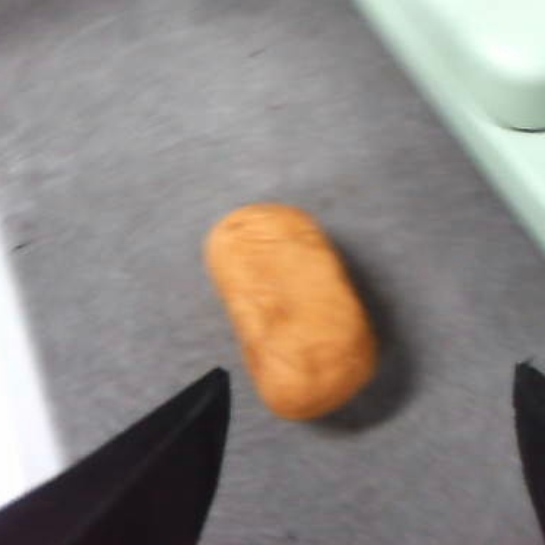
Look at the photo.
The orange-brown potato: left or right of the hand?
left

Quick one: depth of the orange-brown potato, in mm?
234 mm

